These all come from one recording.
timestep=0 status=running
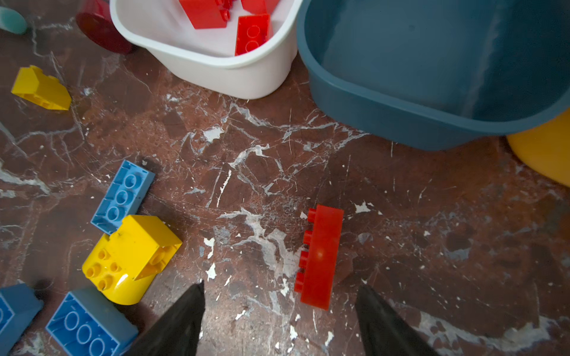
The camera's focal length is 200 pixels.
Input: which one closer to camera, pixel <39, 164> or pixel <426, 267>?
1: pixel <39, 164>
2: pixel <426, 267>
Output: 2
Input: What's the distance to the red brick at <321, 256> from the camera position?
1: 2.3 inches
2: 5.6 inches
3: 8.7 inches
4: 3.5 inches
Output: 2
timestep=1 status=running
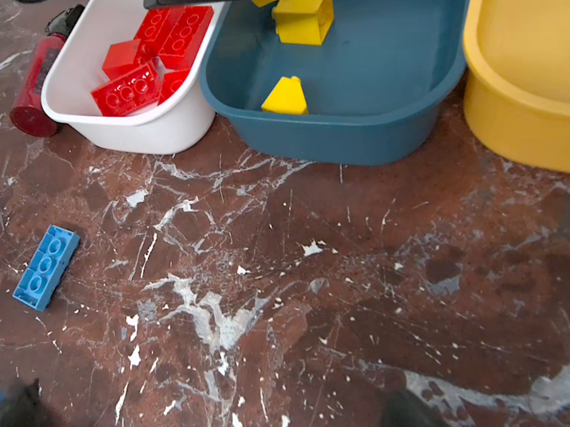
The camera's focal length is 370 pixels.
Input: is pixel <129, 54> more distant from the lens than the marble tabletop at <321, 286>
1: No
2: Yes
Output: 2
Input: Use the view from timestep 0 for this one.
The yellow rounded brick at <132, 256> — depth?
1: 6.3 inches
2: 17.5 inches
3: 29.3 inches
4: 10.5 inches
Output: 1
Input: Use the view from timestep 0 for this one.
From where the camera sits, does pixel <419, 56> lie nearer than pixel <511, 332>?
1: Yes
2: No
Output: 2
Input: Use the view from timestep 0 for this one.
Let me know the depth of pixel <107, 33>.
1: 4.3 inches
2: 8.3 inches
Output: 2
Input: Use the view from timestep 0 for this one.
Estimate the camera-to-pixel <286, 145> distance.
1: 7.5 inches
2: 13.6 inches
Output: 1
